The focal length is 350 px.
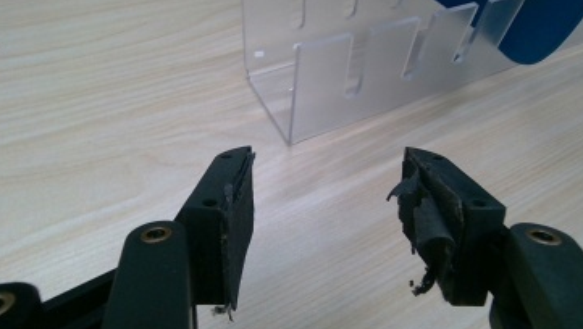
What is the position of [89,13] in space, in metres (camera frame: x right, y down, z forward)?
(-0.153, -0.115, 0.265)

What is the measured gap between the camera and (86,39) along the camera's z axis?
24.7cm

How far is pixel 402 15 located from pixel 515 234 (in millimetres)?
224

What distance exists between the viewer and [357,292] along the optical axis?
0.155m

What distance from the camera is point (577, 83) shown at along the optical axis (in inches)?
9.90

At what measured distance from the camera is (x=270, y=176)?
18.9 centimetres

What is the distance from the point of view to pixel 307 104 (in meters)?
0.177

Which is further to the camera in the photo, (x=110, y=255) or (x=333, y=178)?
(x=333, y=178)

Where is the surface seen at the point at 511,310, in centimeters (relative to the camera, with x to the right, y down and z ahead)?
(4.3, 2.8, 6.7)

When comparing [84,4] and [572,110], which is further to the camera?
[84,4]

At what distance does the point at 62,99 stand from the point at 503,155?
0.880ft

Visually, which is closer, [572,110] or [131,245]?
[131,245]

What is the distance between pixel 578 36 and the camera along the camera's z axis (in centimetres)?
26.6

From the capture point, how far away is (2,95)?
21.2cm

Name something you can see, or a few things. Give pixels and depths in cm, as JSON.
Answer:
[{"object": "cap", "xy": [553, 13], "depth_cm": 18.3}]

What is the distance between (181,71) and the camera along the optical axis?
0.233 m

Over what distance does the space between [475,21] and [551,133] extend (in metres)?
0.087

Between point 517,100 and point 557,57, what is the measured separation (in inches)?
2.99
